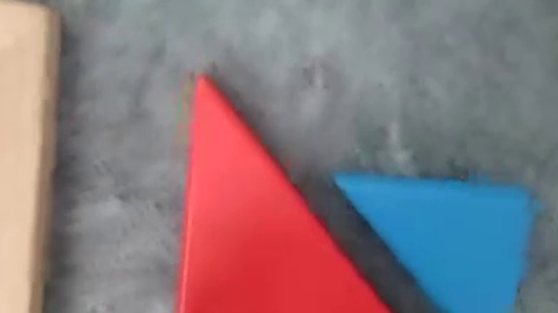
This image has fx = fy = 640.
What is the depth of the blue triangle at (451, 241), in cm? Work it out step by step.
Real span ≈ 2.3 cm
Edges: (412, 274), (517, 187)
Span in pixels = sqrt((517 - 412)^2 + (274 - 187)^2) = 136 px
Depth = focal length * real span / span in pixels = 640 * 2.3 / 136 = 10.8 cm
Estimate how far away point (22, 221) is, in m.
0.110
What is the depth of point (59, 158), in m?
0.116
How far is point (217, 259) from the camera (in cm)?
11.5
